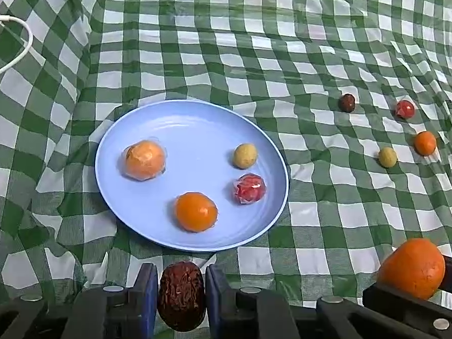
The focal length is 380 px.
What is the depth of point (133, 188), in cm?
37.8
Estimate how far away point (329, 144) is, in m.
0.465
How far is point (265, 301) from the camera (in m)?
0.096
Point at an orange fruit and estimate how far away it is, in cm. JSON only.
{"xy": [414, 267], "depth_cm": 14.9}
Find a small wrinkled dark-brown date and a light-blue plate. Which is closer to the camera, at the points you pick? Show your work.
Small wrinkled dark-brown date: at (181, 294), depth ~ 12.7 cm
Light-blue plate: at (201, 134), depth ~ 43.6 cm
Compare the depths: 12.7 < 43.6
Answer: small wrinkled dark-brown date
